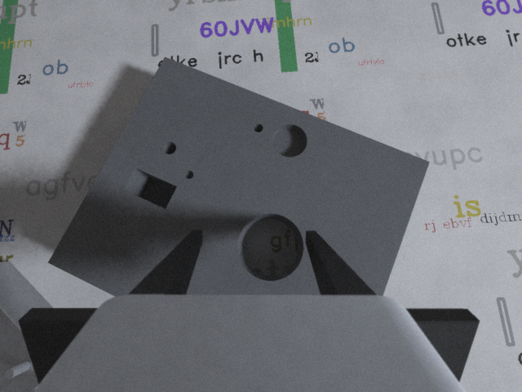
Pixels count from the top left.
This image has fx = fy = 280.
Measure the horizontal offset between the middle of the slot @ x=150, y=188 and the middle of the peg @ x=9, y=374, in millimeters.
123 millimeters
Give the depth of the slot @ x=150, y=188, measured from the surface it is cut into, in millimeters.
27 millimeters
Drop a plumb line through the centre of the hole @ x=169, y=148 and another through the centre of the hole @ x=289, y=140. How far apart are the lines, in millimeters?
79 millimeters
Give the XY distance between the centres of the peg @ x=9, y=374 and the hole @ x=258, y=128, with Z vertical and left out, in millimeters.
198 millimeters
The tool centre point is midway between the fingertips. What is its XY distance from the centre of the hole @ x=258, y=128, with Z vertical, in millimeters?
72 millimeters
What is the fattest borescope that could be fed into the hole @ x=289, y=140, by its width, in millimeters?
23 millimeters
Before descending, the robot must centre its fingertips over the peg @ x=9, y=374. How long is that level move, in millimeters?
152 millimeters
